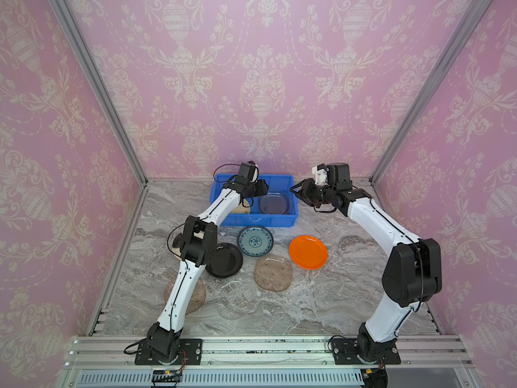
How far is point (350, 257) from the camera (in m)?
0.96
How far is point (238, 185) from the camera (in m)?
0.84
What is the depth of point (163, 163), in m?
1.20
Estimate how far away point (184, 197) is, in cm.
116.7
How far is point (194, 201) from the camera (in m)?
1.15
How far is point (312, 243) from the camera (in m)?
0.98
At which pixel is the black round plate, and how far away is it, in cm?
(217, 263), 93.7 cm
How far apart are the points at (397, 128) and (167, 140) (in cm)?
100.8
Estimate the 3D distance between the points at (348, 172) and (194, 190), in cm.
74.7
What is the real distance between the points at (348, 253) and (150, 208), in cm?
88.7
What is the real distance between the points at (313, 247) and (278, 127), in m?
0.52
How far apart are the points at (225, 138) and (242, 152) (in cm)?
10.8
